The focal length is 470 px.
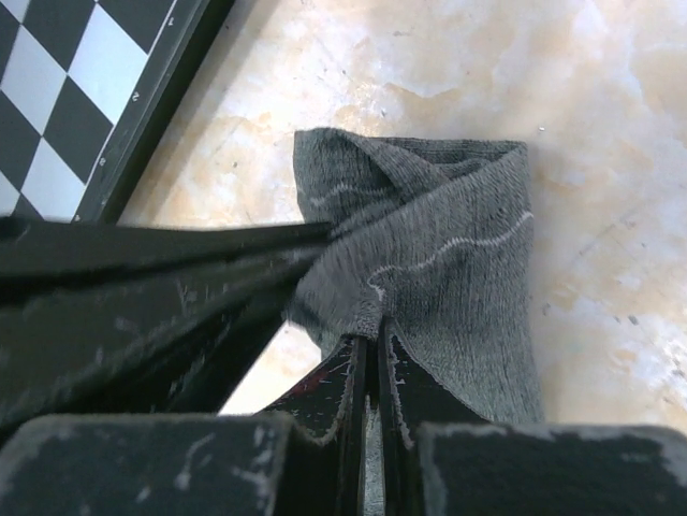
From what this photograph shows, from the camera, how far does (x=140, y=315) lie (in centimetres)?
8.9

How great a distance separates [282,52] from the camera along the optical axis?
191 mm

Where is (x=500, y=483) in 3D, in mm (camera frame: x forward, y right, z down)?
(30, 10, 15)

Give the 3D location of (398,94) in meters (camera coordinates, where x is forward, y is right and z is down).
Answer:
(0.171, 0.021, -0.061)

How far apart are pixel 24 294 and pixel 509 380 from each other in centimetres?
13.4

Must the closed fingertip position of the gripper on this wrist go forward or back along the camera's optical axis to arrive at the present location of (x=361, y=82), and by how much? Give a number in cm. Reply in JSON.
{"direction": "forward", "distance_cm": 2.9}

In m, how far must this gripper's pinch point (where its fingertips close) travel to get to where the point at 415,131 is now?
0.07

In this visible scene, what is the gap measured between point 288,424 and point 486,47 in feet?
0.51

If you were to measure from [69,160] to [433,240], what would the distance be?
185 mm

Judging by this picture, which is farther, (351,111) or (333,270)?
(351,111)

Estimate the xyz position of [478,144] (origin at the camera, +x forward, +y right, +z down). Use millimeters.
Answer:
(154, 46, -38)

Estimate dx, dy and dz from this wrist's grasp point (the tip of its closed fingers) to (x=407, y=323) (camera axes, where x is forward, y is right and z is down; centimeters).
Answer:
(-0.4, 1.0, -0.1)

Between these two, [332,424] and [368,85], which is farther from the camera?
[368,85]

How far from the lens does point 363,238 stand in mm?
128

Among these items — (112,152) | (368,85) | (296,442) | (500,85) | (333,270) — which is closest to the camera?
(296,442)

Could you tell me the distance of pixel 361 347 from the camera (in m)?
0.11

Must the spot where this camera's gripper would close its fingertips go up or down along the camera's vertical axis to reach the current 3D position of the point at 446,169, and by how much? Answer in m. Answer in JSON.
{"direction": "up", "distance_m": 0.050}

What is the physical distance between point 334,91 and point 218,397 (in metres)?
0.12

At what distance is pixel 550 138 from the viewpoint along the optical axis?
14.9 centimetres

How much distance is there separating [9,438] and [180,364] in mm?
43

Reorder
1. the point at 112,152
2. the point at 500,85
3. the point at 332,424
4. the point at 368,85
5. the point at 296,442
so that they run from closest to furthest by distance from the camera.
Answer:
the point at 296,442 → the point at 332,424 → the point at 500,85 → the point at 368,85 → the point at 112,152

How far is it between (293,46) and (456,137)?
77 millimetres

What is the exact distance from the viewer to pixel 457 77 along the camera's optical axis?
16.0 centimetres

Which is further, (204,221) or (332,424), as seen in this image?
(204,221)

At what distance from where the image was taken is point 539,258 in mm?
157

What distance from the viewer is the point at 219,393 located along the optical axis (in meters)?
0.12

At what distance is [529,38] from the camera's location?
147 millimetres
